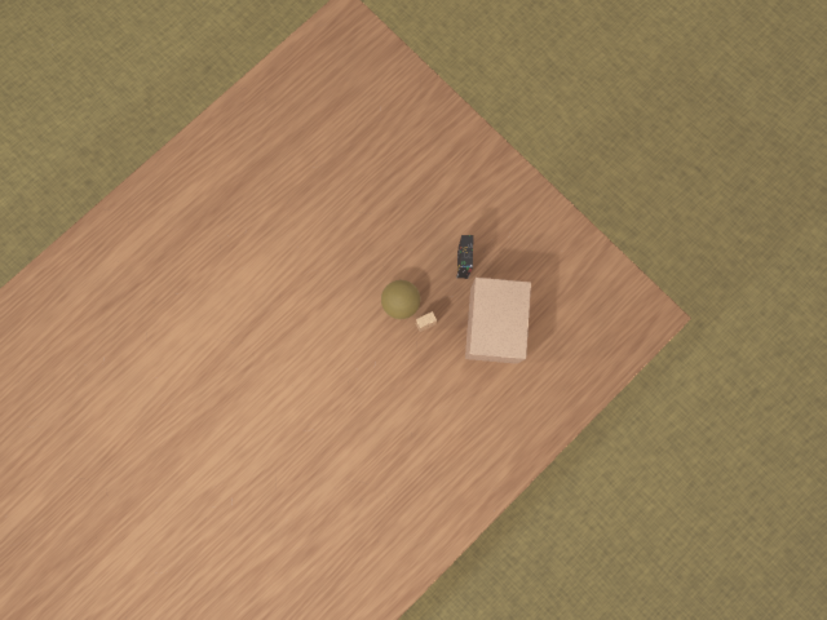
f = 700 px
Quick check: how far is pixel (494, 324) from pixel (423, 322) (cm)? 10.1
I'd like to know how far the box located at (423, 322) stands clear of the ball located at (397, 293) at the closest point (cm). 1.0
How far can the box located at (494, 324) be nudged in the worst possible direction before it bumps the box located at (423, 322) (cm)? 4.7
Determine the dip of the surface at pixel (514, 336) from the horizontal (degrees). 0
